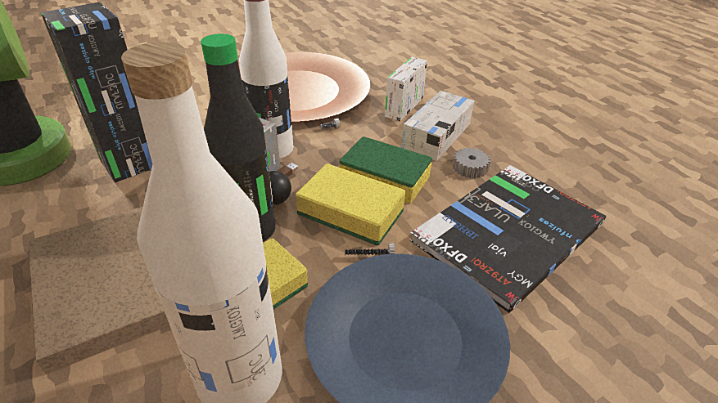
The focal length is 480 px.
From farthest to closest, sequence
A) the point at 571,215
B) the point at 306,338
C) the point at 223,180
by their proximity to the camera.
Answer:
the point at 571,215 > the point at 306,338 > the point at 223,180

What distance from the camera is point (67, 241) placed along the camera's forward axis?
520mm

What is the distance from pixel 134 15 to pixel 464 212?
3.069 ft

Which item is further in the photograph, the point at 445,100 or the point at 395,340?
the point at 445,100

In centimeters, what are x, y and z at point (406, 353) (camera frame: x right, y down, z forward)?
(4.4, 14.2, 44.7)

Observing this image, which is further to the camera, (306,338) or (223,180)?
(306,338)

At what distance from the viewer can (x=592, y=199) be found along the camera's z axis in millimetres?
632

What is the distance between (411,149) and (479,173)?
10.6 centimetres

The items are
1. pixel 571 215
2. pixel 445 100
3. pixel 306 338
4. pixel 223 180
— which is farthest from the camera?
pixel 445 100

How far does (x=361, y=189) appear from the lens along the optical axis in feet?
1.914

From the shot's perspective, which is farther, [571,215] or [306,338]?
[571,215]

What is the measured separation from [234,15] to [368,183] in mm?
730

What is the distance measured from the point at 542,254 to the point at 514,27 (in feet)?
2.436

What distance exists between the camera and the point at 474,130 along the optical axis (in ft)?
2.479

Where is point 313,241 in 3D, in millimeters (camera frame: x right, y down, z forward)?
(-53, 47, 561)

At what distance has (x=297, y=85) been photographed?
85.0 cm

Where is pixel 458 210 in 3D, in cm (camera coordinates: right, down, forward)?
(12.3, 1.1, 58.9)

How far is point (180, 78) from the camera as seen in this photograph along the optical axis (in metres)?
0.237

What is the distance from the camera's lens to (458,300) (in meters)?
0.487

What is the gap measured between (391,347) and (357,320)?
0.144ft

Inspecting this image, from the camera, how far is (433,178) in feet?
2.160

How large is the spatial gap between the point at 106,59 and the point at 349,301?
1.279ft

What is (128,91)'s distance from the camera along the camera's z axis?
1.917 ft
